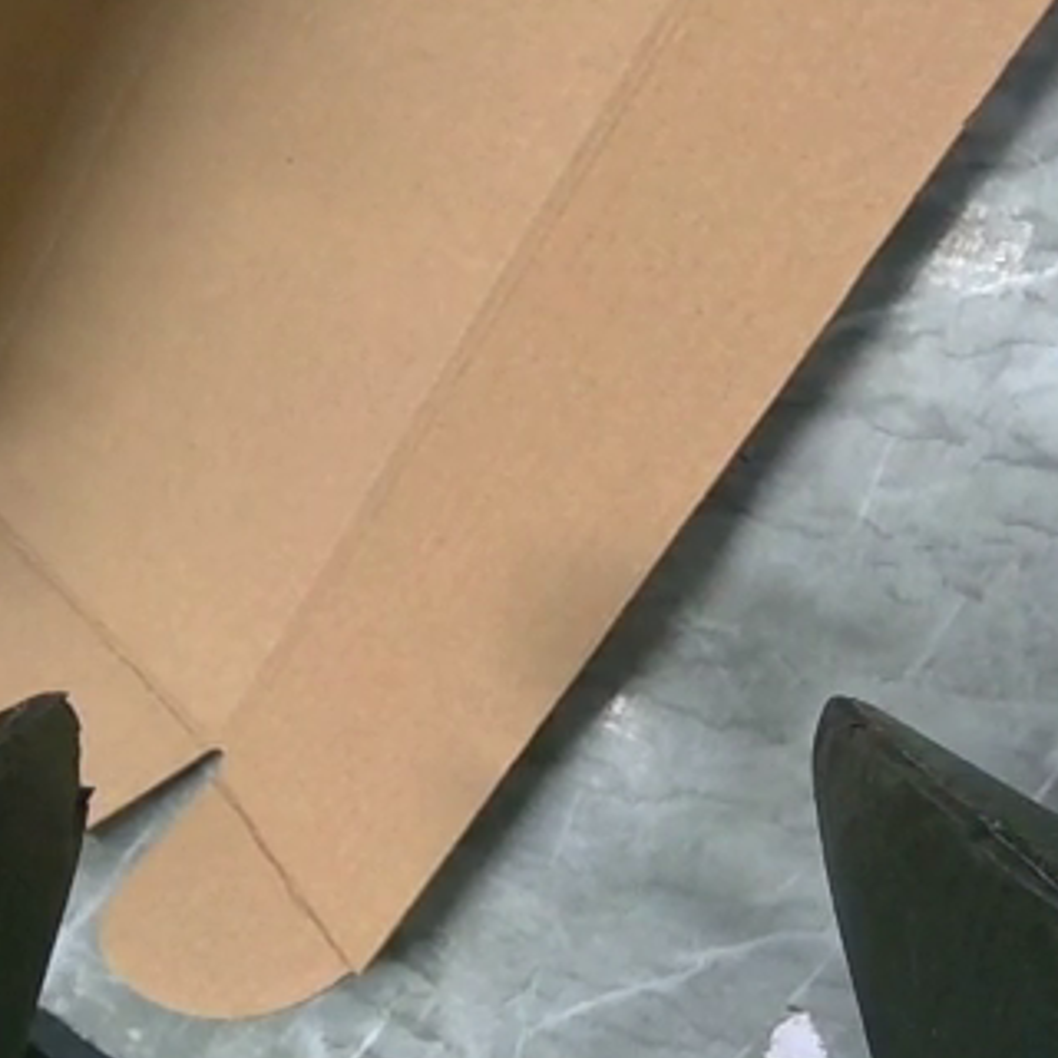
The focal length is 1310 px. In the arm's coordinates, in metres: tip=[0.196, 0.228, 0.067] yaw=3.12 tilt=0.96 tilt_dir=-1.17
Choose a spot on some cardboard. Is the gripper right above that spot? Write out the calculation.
Cardboard: at (328, 196)
Where the gripper would land: (652, 682)
Gap right in the picture ≈ -0.058 m
Gap up in the picture ≈ 0.081 m
Picture right, in the arm's axes = (cos(yaw), sin(yaw)) = (cos(3.12), sin(3.12)) = (-1.000, 0.022)
Picture up, in the arm's axes = (-sin(yaw), cos(yaw)) = (-0.022, -1.000)
Move = gap right × picture right + gap up × picture up = -0.058 × (-1.000, 0.022) + 0.081 × (-0.022, -1.000) = (0.056, -0.082) m
New position = tip + move = (0.196, 0.228) + (0.056, -0.082) = (0.252, 0.146) m
Length of the move = √(0.056² + (-0.082)²) = 0.099 m
Lined up (within 0.02 m)? 0.099 ≥ 0.02, so no
